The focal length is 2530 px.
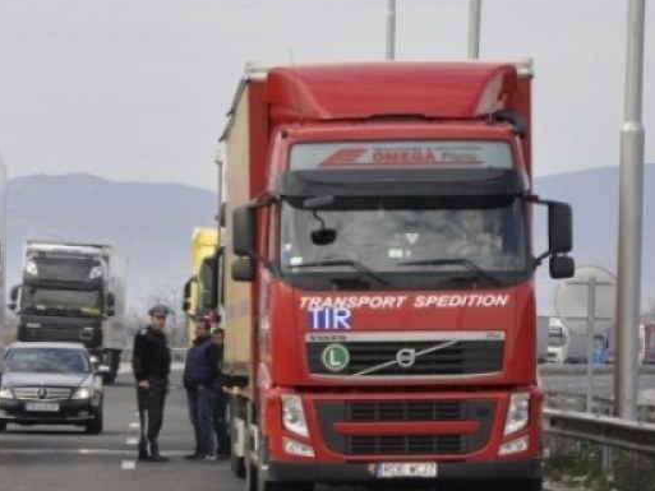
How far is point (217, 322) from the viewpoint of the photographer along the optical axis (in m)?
29.4

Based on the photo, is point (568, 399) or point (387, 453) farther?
point (568, 399)

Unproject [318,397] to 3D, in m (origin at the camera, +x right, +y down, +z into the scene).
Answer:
(-0.07, 1.17, 19.48)

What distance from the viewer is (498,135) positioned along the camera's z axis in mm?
19662

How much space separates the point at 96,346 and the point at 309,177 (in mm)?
47810

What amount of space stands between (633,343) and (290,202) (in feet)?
23.1

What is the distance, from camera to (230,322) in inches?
962

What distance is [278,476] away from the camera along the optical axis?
771 inches

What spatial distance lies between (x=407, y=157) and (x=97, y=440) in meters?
17.2

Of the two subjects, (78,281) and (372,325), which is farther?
(78,281)

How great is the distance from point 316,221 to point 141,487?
15.8ft

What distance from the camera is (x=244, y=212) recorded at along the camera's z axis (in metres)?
19.8

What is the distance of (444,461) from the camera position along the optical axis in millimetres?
19512

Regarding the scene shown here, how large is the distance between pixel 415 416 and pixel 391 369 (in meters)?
0.42

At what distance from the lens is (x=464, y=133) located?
19.7m

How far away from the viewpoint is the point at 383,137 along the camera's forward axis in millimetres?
19654

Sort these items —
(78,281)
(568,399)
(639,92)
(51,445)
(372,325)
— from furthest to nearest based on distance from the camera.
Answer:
(78,281)
(568,399)
(51,445)
(639,92)
(372,325)

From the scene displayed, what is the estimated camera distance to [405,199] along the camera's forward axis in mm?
19512

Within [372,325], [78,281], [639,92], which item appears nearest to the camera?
[372,325]

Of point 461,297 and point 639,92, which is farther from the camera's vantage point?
point 639,92

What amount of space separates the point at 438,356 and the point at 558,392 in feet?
107

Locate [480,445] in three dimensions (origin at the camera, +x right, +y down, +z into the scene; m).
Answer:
(1.18, 1.55, 19.52)

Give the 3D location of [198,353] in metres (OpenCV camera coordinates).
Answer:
(-1.57, 1.32, 30.68)
